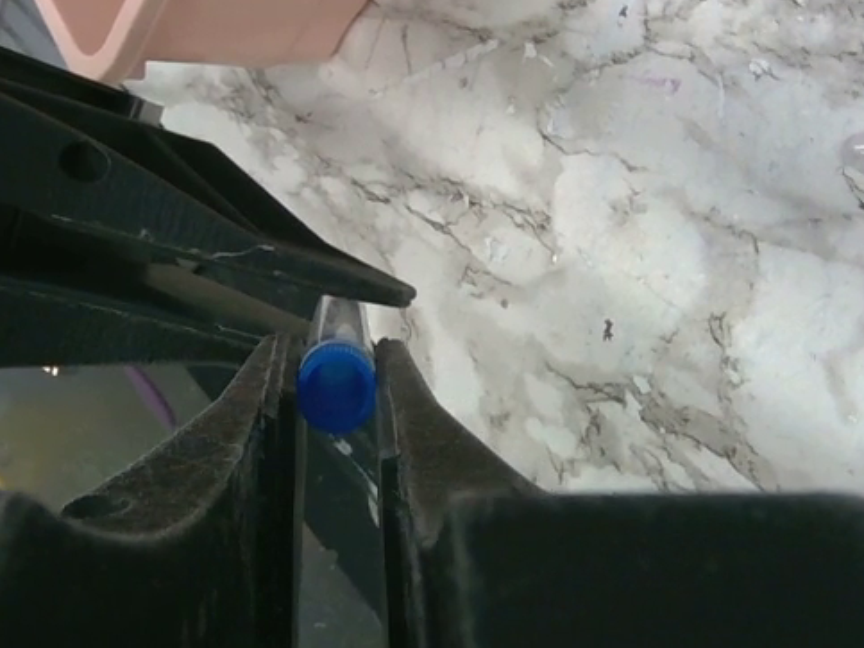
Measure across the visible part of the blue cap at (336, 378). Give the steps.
Real span ~ 1.4 cm
Edge pixels: (336, 341), (336, 434)
Span in pixels = 434 - 341 = 93 px
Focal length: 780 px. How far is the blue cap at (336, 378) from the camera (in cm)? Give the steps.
Depth = focal length * real span / span in pixels = 780 * 1.4 / 93 = 11.7 cm
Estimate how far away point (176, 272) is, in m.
0.198
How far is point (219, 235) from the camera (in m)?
0.165
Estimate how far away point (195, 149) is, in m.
0.213
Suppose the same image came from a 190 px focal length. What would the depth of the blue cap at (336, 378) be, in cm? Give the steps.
Depth = focal length * real span / span in pixels = 190 * 1.4 / 93 = 2.9 cm
